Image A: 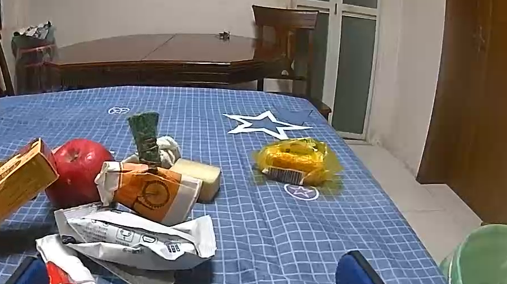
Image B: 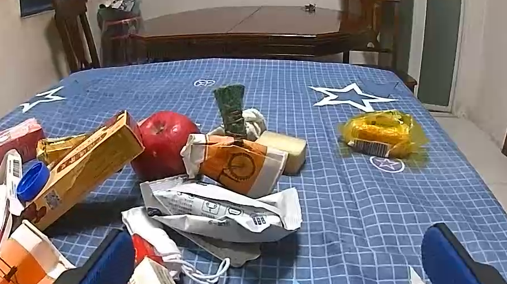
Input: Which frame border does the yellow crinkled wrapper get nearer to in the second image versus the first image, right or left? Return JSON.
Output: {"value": "right"}
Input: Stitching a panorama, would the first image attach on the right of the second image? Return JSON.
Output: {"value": "yes"}
